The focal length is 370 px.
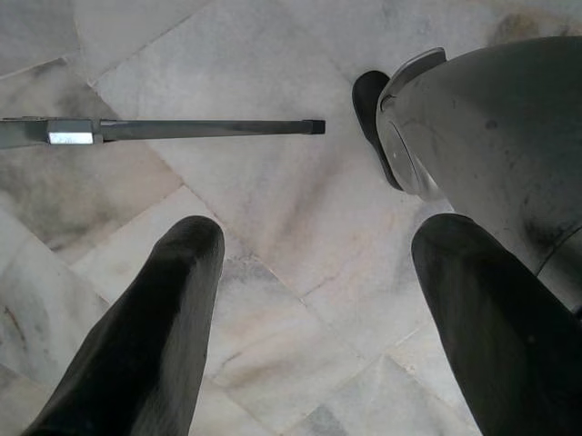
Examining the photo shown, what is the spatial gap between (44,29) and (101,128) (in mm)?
409

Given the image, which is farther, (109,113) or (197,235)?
(109,113)

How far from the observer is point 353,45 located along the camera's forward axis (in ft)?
1.787

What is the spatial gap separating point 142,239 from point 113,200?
0.284 feet

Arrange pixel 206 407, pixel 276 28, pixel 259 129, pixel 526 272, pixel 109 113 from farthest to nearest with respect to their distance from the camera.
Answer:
1. pixel 206 407
2. pixel 109 113
3. pixel 276 28
4. pixel 259 129
5. pixel 526 272

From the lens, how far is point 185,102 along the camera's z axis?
58.9cm

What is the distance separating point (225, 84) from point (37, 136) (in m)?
0.334

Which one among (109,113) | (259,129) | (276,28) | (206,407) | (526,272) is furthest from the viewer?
(206,407)

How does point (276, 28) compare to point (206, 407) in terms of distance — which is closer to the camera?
point (276, 28)

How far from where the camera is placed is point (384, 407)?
705 mm

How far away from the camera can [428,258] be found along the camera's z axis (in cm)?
9.1

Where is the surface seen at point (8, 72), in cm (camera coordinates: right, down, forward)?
(-47.9, -24.8, 60.7)

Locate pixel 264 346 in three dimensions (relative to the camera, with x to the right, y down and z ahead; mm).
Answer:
(-52, 248, 696)

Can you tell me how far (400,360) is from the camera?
2.209 feet

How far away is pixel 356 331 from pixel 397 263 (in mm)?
153

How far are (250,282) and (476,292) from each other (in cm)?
61.1

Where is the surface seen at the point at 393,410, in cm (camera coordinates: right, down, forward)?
(20.1, 37.8, 70.5)

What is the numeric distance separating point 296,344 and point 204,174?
360 mm

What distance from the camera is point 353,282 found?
0.642 metres

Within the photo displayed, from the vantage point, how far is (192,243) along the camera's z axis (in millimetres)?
84

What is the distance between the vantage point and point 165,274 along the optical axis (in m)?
0.070

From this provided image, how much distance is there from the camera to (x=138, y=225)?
65.4 cm

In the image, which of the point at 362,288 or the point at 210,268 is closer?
the point at 210,268
